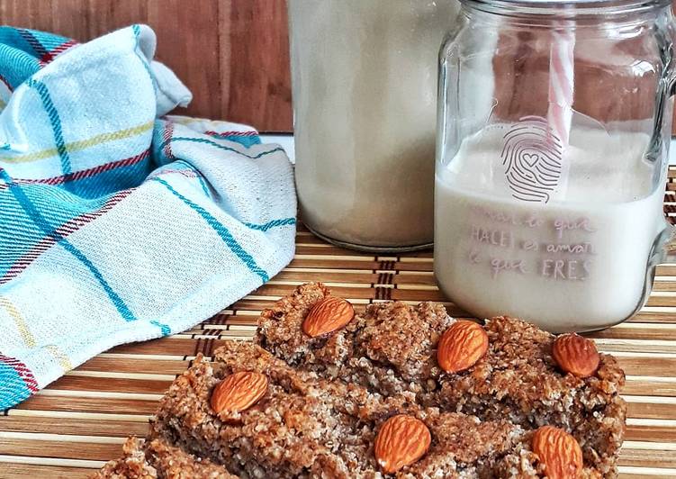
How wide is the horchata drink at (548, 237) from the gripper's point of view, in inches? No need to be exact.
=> roughly 3 in
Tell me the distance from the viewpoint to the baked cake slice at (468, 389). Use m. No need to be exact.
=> Looks like 0.44 m.
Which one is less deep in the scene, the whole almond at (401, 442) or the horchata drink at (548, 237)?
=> The closer one is the whole almond.
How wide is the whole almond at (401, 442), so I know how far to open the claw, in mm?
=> roughly 15 mm
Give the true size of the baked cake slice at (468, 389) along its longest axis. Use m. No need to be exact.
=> It's 0.13 m long.
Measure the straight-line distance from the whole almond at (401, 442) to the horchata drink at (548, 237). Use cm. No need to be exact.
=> Around 12 cm, point to point.
